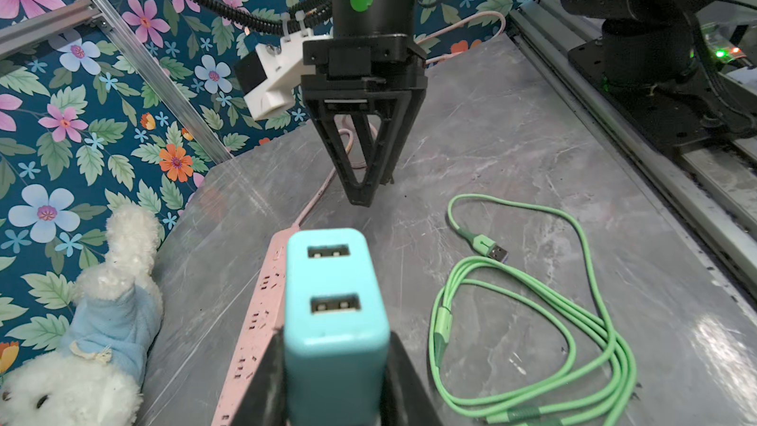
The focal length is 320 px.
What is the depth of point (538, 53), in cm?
47.4
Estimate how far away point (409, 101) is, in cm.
20.9
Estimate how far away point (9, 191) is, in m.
0.471
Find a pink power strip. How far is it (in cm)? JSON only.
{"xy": [266, 305], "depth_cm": 34.0}
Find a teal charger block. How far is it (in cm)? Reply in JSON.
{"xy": [335, 319], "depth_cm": 8.6}
